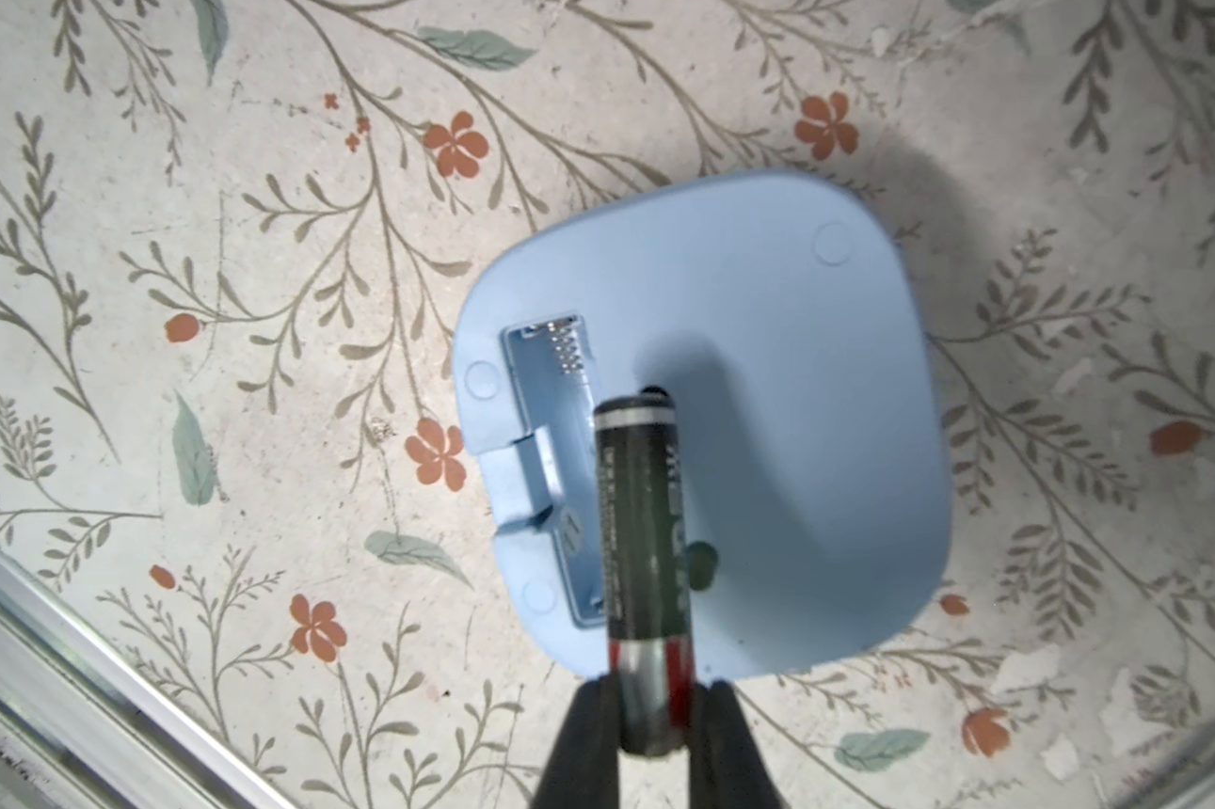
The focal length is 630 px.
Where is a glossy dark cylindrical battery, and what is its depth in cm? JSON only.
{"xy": [640, 514], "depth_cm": 9.1}
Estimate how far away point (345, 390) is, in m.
0.172
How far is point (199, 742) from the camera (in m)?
0.197
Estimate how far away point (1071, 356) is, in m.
0.147
